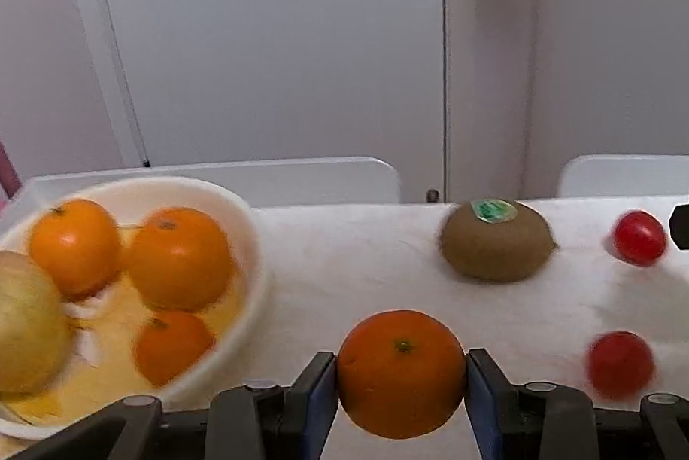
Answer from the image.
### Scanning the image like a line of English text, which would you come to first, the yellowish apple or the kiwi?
the yellowish apple

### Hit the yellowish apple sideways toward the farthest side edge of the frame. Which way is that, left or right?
right

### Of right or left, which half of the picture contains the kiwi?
right

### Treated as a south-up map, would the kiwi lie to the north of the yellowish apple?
no

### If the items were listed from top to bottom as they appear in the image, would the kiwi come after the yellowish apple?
no

